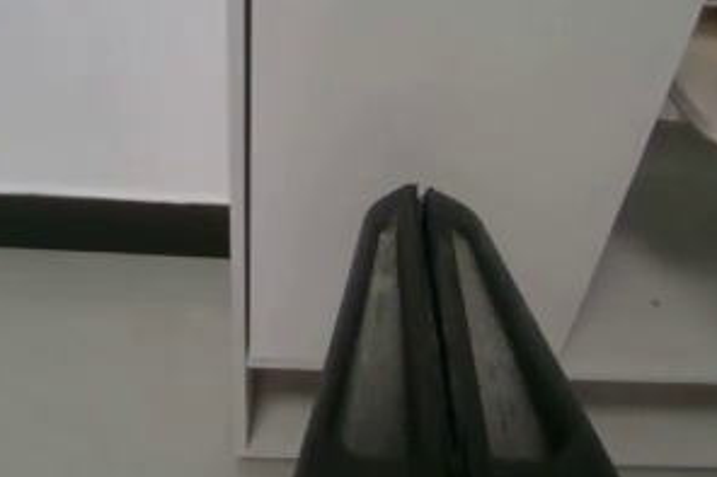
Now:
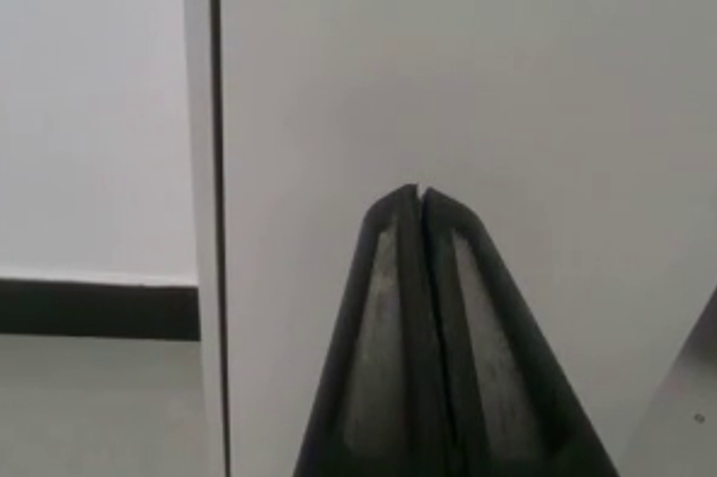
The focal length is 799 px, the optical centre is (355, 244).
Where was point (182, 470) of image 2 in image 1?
[204, 359]
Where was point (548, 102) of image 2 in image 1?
out of view
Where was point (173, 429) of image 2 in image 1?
[195, 326]
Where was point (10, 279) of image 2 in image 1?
[51, 195]
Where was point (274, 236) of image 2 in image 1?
[292, 82]
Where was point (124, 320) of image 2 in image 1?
[151, 235]
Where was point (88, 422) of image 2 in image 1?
[120, 319]
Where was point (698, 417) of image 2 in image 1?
[654, 301]
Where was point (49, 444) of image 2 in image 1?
[86, 336]
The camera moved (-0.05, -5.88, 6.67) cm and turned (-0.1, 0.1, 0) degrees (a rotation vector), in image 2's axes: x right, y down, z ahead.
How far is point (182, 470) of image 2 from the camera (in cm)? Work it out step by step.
Same point in image 1: (204, 359)
Lens distortion: small
With the camera's turn undone = (204, 359) rotated by (0.1, -0.1, 0) degrees = (203, 358)
Disparity in y = 358 − 470 = -112 px
Pixels from centre = 358 − 244 = 114 px
Depth = (focal length × move down − pixels from centre × move ahead) / disparity = (799 × (-5.88) − 114 × 6.67) / (-112) = (-4698.12 − 760.38) / (-112) = -5458.5 / (-112) = 48.7 cm
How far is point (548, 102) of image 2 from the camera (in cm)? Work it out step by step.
Same point in image 1: out of view, so can't triangulate
Estimated depth ≈ 21.2 cm
